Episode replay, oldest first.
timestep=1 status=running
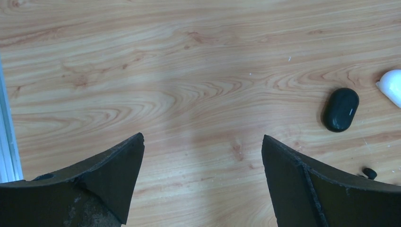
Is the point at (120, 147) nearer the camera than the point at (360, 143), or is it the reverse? the point at (120, 147)
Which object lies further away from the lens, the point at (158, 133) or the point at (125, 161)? the point at (158, 133)
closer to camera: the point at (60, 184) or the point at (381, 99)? the point at (60, 184)
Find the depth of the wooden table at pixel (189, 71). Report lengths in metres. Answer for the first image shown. 0.305 m
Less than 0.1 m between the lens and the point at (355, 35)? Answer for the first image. no
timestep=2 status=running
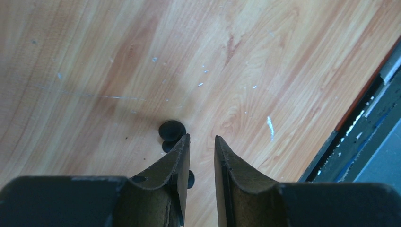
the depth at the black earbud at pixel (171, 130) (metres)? 0.159 m
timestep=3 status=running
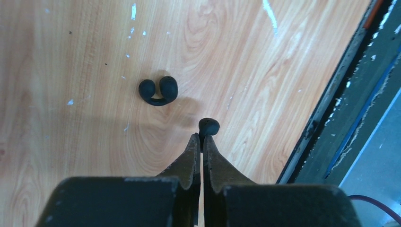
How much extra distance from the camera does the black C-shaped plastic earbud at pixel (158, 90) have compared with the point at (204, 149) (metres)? 0.036 m
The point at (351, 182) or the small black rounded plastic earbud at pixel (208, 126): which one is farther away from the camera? the point at (351, 182)
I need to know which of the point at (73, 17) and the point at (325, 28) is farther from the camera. the point at (325, 28)
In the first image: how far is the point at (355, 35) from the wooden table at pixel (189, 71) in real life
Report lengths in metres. 0.261 m
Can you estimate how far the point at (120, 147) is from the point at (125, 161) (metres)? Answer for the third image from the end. 0.008 m
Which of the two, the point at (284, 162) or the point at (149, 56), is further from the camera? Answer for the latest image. the point at (284, 162)
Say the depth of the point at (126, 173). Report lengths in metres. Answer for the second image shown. 0.163 m
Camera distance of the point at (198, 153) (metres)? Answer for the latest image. 0.109 m
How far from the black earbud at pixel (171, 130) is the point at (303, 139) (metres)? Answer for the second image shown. 0.175 m
